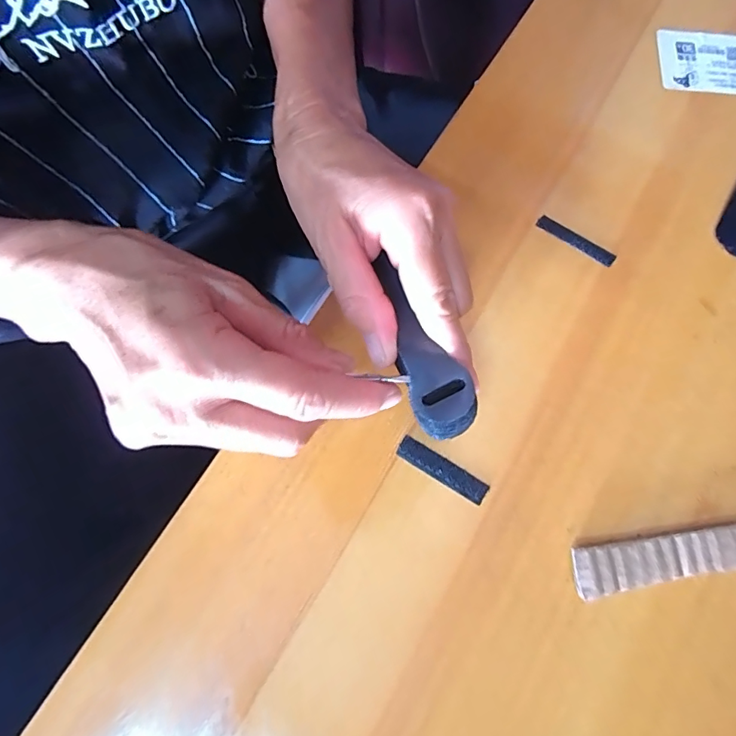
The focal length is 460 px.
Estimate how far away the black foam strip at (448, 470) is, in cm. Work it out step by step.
Endpoints: (399, 443), (485, 496)
Physical size ≈ 4.8 cm
Size in the image = √((485 − 399)² + (496 − 443)²) = 101 px
Depth = focal length × physical size / size in the image = 460 × 4.8 / 101 = 21.9 cm
